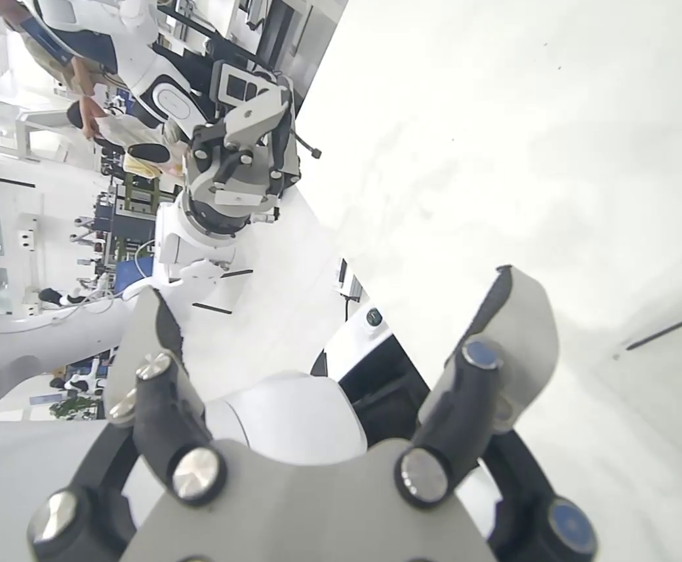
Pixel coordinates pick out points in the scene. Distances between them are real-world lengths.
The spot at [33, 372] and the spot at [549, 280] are 645mm apart.
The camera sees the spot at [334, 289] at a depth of 1501mm.
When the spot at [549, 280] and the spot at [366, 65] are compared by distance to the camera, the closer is the spot at [549, 280].
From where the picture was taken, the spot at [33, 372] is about 400mm away.
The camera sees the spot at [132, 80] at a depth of 1338mm.
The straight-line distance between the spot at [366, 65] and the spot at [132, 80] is 1560mm.
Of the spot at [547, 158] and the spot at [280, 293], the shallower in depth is the spot at [547, 158].
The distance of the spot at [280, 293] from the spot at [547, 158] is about 1754mm.
